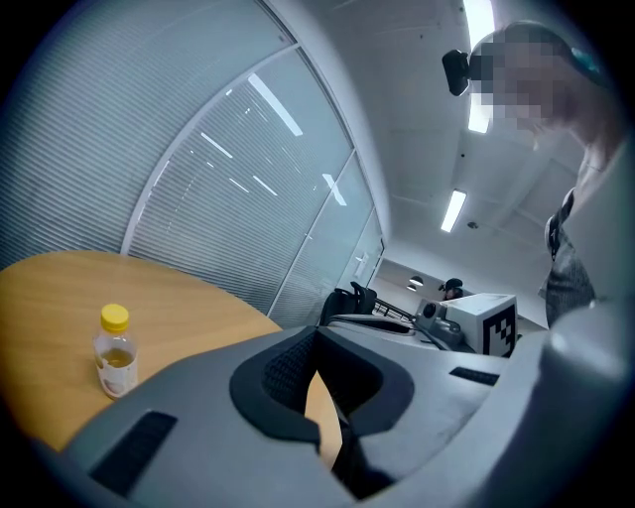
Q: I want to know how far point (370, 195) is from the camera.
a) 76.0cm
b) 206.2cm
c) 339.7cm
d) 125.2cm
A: b
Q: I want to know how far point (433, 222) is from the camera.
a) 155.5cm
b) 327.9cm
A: b
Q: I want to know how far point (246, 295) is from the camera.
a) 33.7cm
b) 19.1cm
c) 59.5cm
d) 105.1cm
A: d
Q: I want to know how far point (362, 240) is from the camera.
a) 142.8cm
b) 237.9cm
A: b
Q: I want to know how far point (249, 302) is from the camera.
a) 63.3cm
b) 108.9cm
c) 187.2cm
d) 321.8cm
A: b
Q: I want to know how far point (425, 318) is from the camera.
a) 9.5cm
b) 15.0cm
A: b
